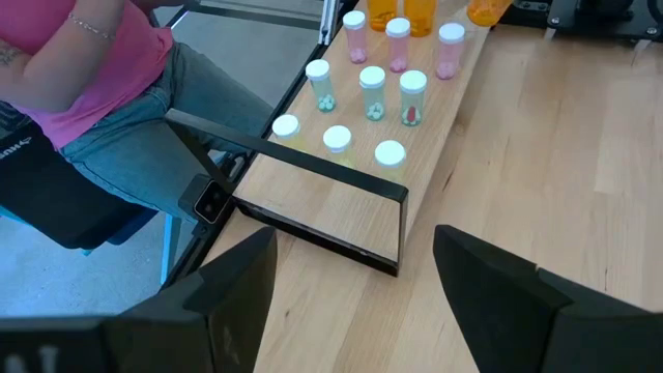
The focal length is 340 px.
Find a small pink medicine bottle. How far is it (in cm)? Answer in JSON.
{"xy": [452, 30], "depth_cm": 36.4}
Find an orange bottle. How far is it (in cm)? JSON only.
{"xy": [422, 22], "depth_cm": 43.9}
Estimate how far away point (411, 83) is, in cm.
33.7
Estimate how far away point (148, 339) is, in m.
0.04
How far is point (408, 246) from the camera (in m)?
0.37
